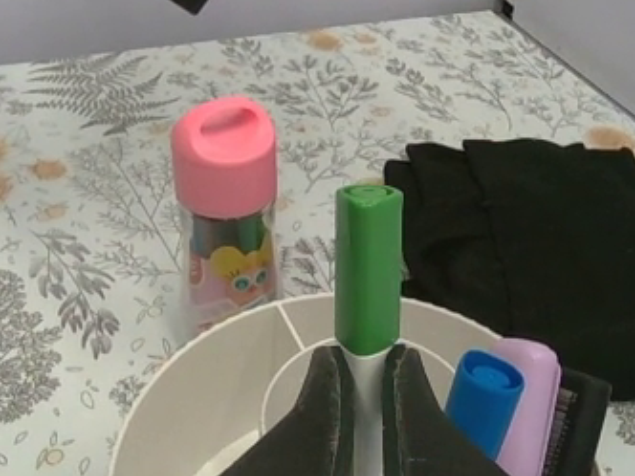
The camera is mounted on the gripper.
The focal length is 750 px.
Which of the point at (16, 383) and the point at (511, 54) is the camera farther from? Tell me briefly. The point at (511, 54) sits farther back.
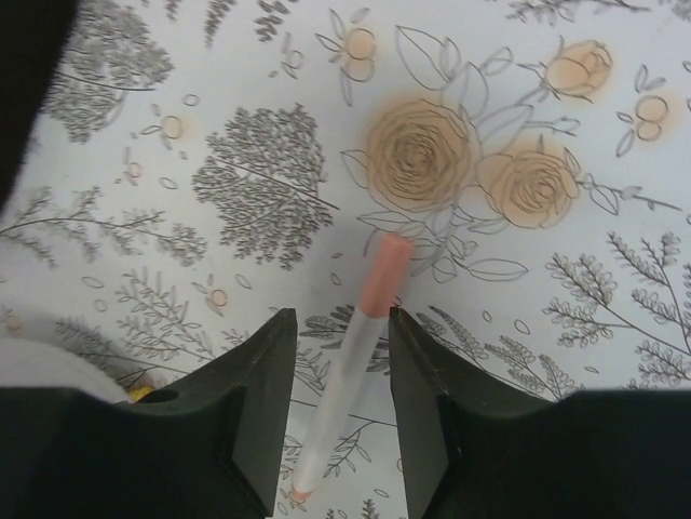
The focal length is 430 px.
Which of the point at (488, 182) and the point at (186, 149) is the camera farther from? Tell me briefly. The point at (186, 149) sits farther back.
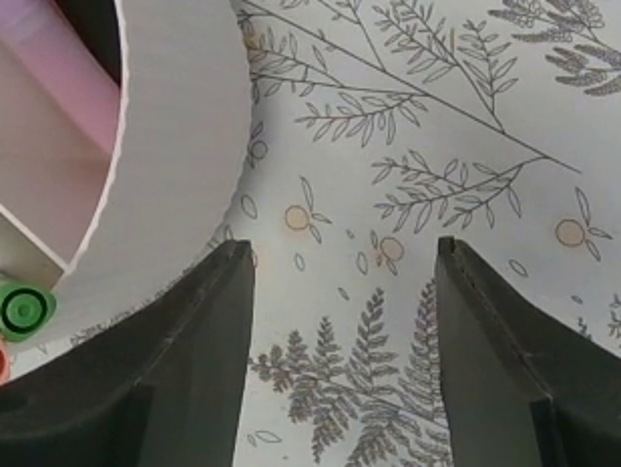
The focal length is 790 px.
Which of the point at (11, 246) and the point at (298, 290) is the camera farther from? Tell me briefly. The point at (298, 290) sits farther back.
